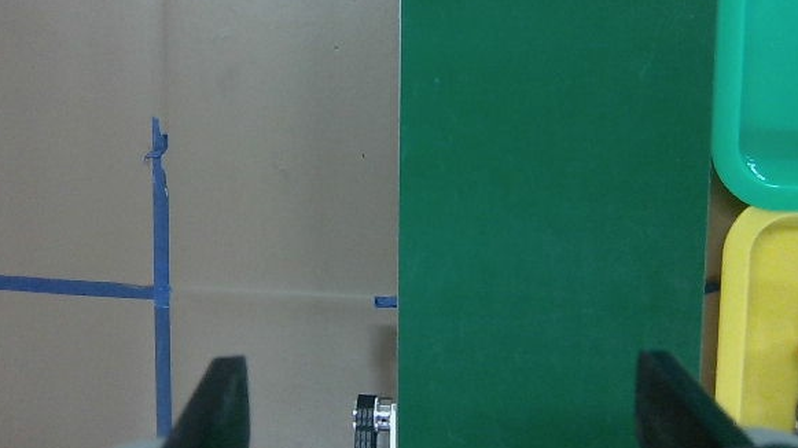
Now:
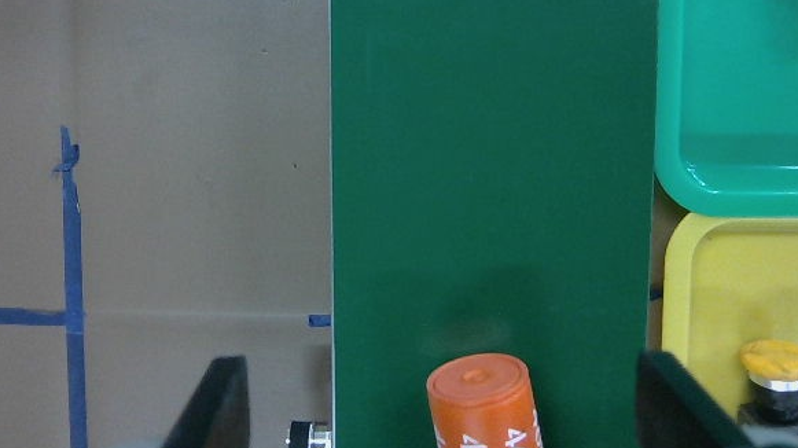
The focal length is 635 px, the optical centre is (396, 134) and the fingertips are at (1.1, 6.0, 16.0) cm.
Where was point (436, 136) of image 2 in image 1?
[496, 134]
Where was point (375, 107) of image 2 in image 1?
[440, 104]
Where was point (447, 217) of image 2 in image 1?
[507, 211]
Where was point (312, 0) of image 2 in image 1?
[381, 0]
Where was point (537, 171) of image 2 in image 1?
[595, 168]
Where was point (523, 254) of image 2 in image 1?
[580, 249]
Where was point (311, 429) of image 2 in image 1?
[376, 402]
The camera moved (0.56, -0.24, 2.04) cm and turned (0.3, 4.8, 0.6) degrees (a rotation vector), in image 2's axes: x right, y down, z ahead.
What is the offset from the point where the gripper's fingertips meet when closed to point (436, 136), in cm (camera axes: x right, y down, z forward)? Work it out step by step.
Same point in image 1: (496, 134)
Lens distortion: small
Without the rotation = (496, 134) rotated by (-0.3, -4.8, -0.6) degrees = (442, 137)
Parallax in x = 442 − 436 = 6 px, too small to triangulate
Depth by eye ≈ 28.9 cm
Right of the camera = (x − centre x) × depth ÷ focal length = (436 − 396) × 28.9 ÷ 635 = 1.8 cm
Down from the camera = (y − centre y) × depth ÷ focal length = (136 − 134) × 28.9 ÷ 635 = 0.1 cm
Offset = (right, down, depth) − fingertips = (1.8, 0.1, 28.9) − (1.1, 6.0, 16.0) = (0.7, -5.9, 12.9) cm
Would the fingertips close on that exact spot? no
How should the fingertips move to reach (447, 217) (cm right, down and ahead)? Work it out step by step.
Same point in image 1: (507, 211)
Lens distortion: small
Without the rotation = (507, 211) rotated by (-0.3, -4.8, -0.6) degrees = (454, 213)
Parallax in x = 454 − 447 = 7 px, too small to triangulate
Depth by eye ≈ 29.3 cm
Right of the camera = (x − centre x) × depth ÷ focal length = (447 − 396) × 29.3 ÷ 635 = 2.4 cm
Down from the camera = (y − centre y) × depth ÷ focal length = (217 − 134) × 29.3 ÷ 635 = 3.8 cm
Offset = (right, down, depth) − fingertips = (2.4, 3.8, 29.3) − (1.1, 6.0, 16.0) = (1.3, -2.2, 13.3) cm
Would the fingertips close on that exact spot? no
